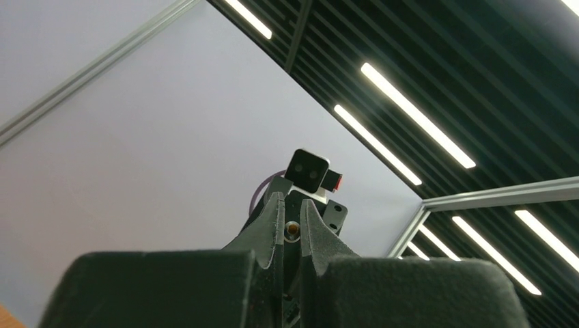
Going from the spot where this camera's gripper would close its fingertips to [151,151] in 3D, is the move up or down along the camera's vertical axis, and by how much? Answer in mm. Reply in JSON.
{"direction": "up", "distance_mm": 63}

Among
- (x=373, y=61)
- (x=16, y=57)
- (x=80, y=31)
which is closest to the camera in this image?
(x=16, y=57)

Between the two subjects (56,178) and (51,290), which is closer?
(51,290)

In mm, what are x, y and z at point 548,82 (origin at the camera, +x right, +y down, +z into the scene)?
(1306, -435, 1497)

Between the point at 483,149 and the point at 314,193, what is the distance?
2237mm

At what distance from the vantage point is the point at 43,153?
2.561ft

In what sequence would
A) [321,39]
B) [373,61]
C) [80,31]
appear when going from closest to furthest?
[80,31], [373,61], [321,39]

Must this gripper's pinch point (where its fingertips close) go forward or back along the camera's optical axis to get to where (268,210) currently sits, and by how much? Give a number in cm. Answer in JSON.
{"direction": "back", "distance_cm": 3.0}

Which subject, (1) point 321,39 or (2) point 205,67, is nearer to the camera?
(2) point 205,67

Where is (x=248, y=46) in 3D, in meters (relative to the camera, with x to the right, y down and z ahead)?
(-0.152, -0.400, 0.973)

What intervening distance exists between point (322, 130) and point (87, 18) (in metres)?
0.73

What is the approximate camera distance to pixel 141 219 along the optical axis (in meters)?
0.80

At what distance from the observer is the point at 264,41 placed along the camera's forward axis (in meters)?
3.20

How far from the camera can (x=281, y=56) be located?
3177mm

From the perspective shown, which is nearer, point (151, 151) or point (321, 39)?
point (151, 151)

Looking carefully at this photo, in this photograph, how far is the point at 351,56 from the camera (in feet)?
7.95

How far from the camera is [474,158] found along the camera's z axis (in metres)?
2.23

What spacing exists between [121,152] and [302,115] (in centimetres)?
54.2

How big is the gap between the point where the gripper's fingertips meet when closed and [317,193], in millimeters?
183

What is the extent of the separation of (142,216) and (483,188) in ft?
8.27

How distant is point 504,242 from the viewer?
281.8 centimetres

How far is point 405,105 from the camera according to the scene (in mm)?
2332

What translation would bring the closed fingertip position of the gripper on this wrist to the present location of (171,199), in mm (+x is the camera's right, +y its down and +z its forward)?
(-345, 73, 672)

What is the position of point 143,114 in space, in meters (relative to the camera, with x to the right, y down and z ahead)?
(-0.443, -0.154, 0.856)

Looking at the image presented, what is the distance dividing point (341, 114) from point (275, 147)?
7.823 feet

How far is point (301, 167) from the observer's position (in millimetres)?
326

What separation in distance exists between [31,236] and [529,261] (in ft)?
11.77
